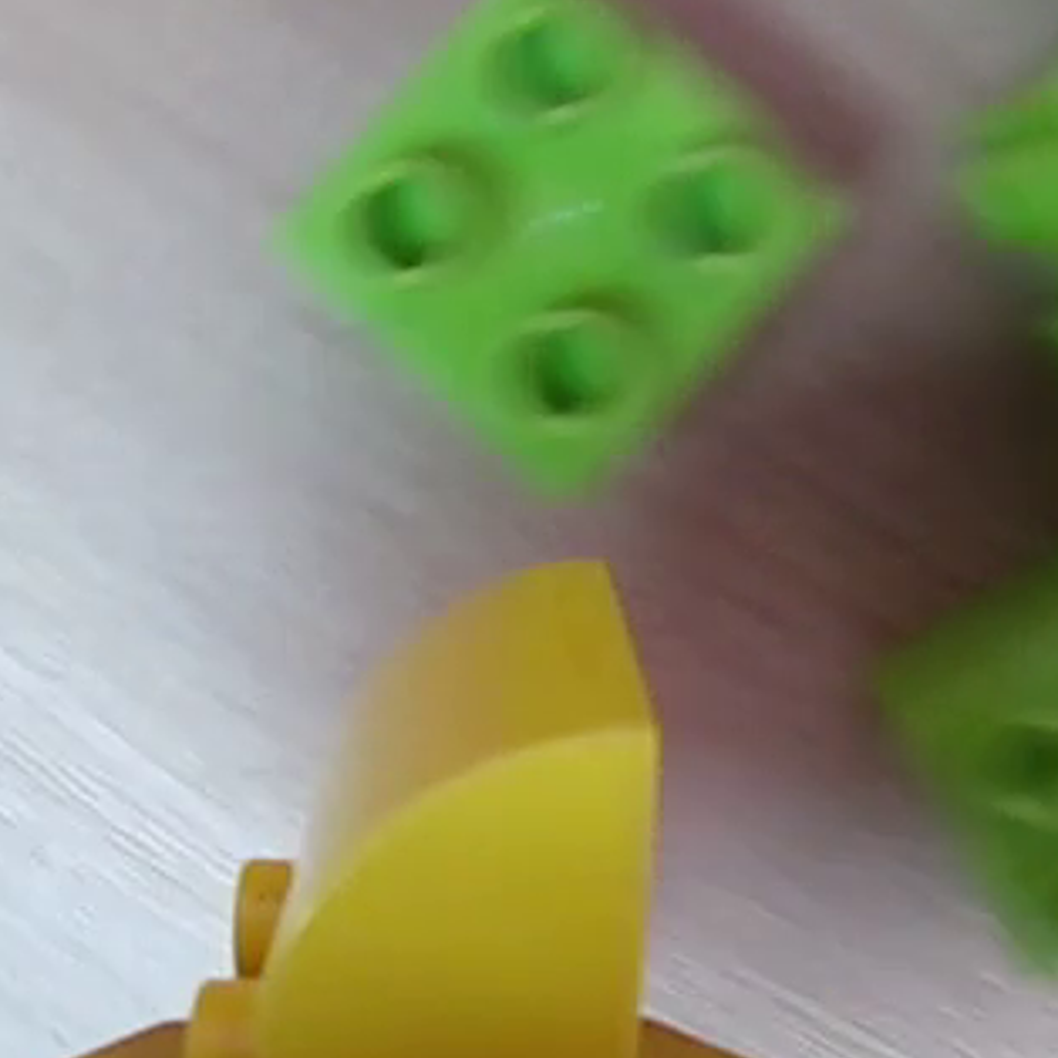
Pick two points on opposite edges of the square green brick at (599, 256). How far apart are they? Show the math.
True size ≈ 3.2 cm
Edge pixels: (404, 80), (717, 362)
Apparent size = √((717 − 404)² + (362 − 80)²) = 421 px
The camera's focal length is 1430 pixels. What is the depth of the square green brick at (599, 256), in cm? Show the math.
Depth = focal length × true size ÷ apparent size = 1430 × 3.2 ÷ 421 = 10.9 cm
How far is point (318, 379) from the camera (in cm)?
12.9
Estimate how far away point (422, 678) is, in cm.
7.7
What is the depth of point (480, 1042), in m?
0.063
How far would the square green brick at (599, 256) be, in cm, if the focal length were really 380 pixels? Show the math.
Depth = focal length × true size ÷ apparent size = 380 × 3.2 ÷ 421 = 2.9 cm
